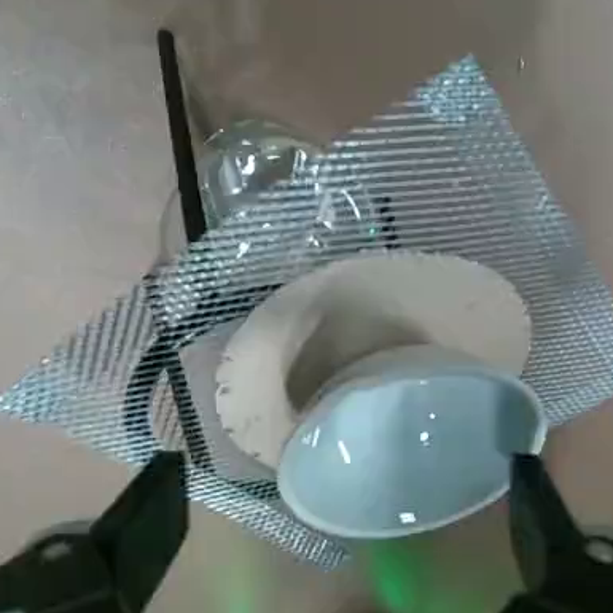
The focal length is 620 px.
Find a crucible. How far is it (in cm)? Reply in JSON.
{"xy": [406, 451], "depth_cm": 14.7}
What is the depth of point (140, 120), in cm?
23.5
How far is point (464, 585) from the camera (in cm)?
56.3
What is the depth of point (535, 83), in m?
0.271
